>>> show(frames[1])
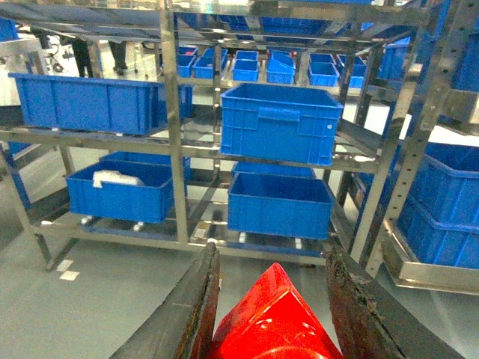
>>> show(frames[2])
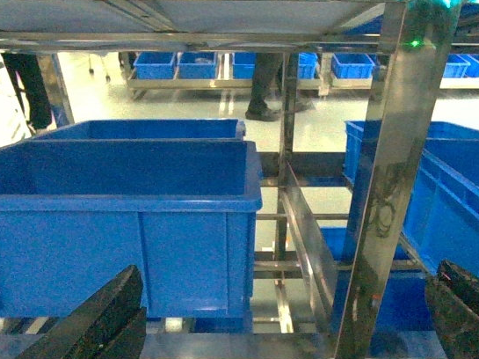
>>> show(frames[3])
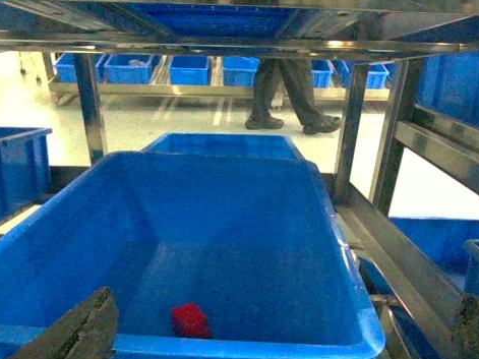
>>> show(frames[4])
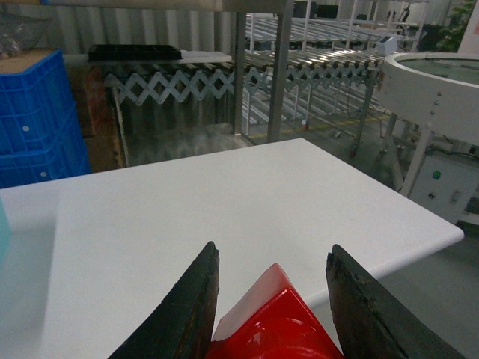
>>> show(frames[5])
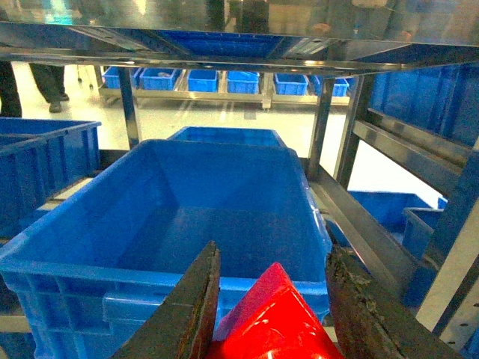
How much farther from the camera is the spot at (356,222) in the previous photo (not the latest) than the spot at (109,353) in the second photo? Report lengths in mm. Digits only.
482
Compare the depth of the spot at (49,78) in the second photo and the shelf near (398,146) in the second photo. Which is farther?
spot at (49,78) in the second photo
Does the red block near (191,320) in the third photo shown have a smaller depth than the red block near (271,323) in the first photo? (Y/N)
N
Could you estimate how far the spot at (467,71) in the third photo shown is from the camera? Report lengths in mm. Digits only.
815
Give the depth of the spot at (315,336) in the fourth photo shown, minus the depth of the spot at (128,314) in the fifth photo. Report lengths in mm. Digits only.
-194
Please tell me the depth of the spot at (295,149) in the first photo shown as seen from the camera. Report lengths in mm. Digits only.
829
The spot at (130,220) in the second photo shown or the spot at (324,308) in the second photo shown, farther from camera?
spot at (324,308) in the second photo shown
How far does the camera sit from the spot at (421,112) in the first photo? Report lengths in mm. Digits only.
880
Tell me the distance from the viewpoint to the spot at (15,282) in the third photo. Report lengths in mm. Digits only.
377
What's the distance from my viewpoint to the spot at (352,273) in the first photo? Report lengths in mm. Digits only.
79
